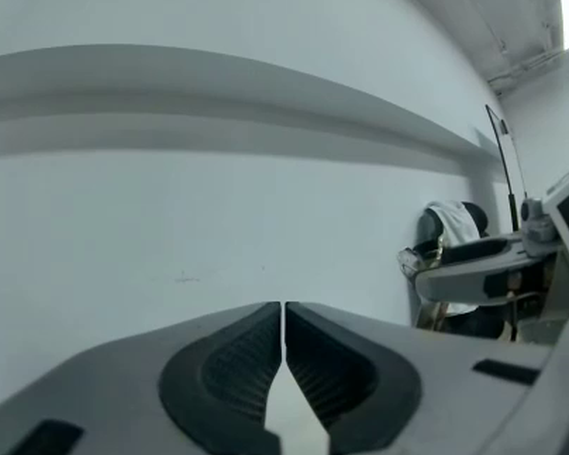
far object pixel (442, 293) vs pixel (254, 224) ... pixel (254, 224)
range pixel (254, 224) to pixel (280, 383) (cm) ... 41.1
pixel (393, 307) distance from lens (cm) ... 75.0
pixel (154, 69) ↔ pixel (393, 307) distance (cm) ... 102.4
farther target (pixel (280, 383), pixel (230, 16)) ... pixel (280, 383)
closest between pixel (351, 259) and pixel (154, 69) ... pixel (154, 69)
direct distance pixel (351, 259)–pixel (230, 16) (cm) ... 73.4
